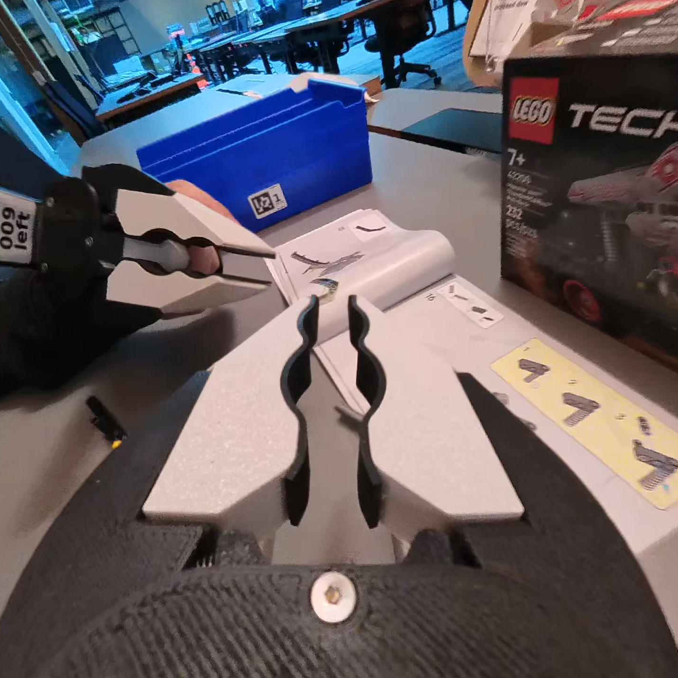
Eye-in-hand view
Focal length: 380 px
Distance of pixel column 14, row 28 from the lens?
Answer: The range from the camera to pixel column 14, row 28 is 353.3cm.
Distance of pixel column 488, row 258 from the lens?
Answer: The range from the camera to pixel column 488, row 258 is 30.9cm.
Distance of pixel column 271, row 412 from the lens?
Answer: The range from the camera to pixel column 271, row 412 is 8.2cm.
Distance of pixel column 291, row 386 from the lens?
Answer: The range from the camera to pixel column 291, row 386 is 9.5cm.
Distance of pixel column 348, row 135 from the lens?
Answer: The range from the camera to pixel column 348, row 135 is 43.3cm.
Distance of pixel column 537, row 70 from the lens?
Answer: The range from the camera to pixel column 537, row 70 is 18.4cm.
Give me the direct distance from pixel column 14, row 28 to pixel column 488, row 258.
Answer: The actual distance between pixel column 14, row 28 and pixel column 488, row 258 is close to 541.3cm.
